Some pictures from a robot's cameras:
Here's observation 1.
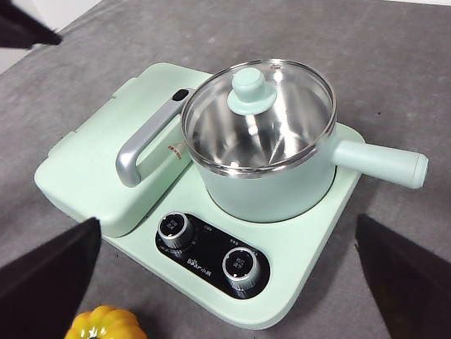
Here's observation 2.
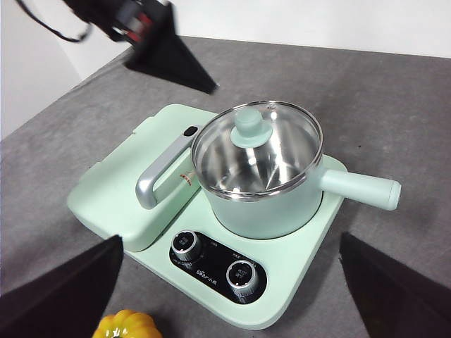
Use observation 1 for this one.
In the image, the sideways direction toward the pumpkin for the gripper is left.
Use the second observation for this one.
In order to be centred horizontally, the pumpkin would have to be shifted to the right.
